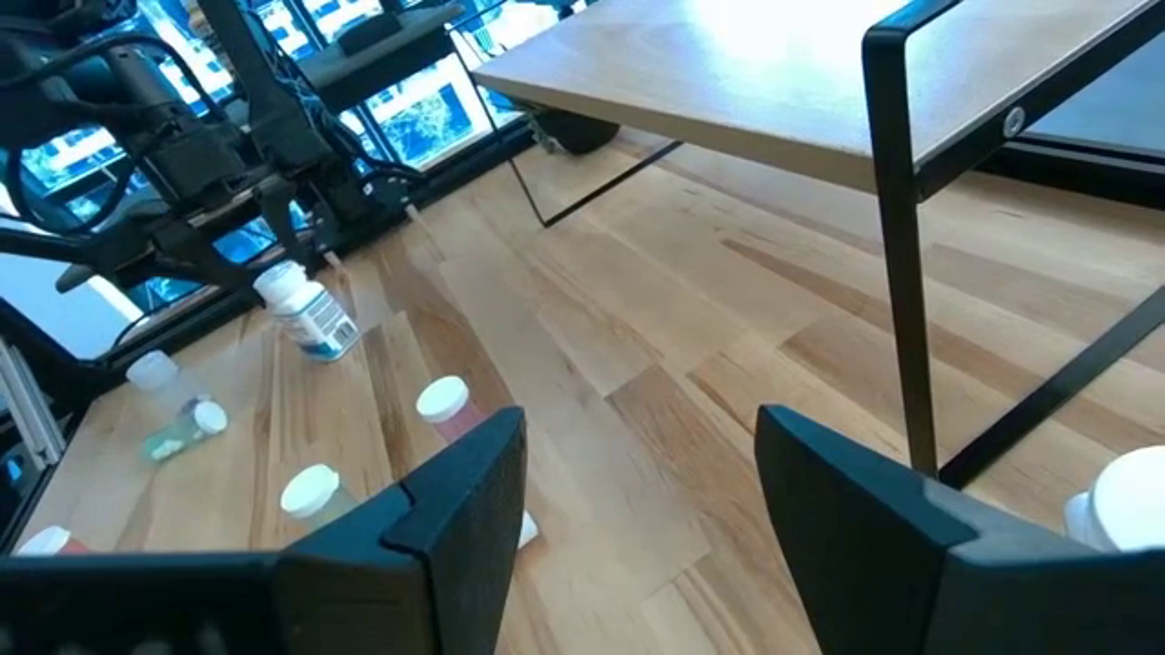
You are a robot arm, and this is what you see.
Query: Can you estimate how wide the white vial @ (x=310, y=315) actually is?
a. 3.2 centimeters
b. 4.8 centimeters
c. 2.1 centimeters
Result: b. 4.8 centimeters
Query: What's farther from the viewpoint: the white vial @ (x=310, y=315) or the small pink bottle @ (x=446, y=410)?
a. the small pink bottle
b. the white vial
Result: b. the white vial
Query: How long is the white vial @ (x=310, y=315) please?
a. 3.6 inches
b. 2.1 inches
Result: a. 3.6 inches
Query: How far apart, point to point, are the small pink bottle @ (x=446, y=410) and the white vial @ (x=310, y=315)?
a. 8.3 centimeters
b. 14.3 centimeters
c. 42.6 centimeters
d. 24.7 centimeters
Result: d. 24.7 centimeters
